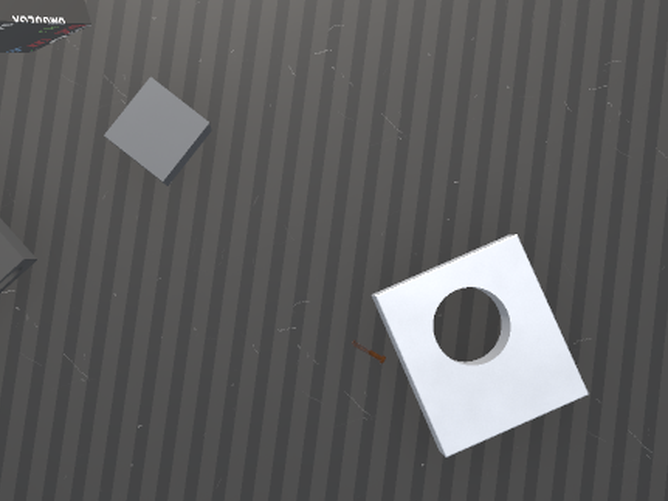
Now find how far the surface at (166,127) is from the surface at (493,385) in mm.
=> 224
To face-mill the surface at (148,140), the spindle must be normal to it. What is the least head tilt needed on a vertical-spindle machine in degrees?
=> 0
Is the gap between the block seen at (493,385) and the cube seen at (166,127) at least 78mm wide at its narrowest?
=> yes
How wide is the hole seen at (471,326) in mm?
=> 42
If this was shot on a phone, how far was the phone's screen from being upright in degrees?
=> 86
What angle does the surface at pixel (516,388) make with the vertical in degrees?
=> 90
